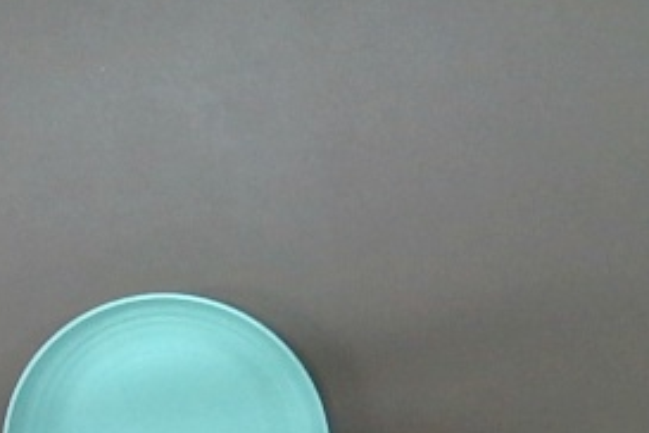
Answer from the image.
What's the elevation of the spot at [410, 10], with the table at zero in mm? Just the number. 0
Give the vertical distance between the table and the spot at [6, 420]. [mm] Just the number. 23
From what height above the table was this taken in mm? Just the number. 564
